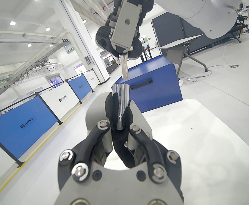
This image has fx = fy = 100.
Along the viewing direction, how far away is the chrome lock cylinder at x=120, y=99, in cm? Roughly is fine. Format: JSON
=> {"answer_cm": 12}
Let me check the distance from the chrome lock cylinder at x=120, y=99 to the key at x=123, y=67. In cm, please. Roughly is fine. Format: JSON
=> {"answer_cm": 4}
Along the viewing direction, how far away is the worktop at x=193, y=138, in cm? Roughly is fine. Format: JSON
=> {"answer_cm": 37}
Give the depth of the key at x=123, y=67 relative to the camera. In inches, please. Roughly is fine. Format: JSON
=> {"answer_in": 5}
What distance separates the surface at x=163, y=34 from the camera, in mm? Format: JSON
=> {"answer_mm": 3473}
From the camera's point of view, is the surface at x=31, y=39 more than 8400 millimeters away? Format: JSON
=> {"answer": false}
